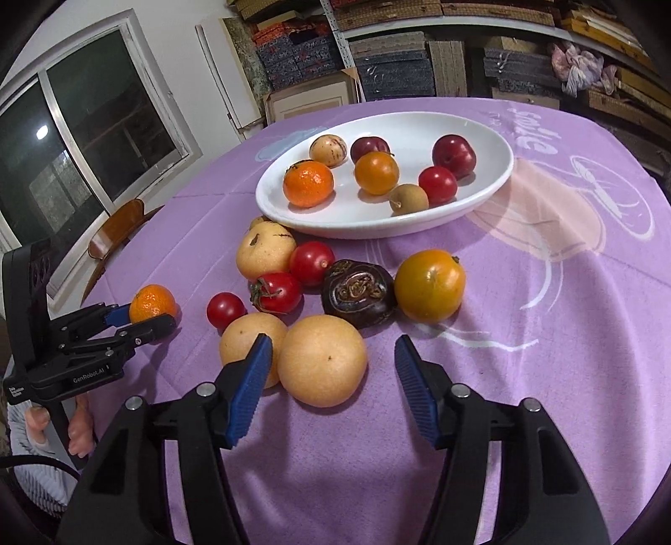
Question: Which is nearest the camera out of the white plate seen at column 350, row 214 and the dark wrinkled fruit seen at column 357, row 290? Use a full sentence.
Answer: Of the white plate seen at column 350, row 214 and the dark wrinkled fruit seen at column 357, row 290, the camera is closer to the dark wrinkled fruit.

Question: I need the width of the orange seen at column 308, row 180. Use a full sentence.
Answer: The orange seen at column 308, row 180 measures 4.6 cm across.

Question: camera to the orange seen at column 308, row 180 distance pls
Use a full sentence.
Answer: The distance from the camera to the orange seen at column 308, row 180 is 21.0 cm.

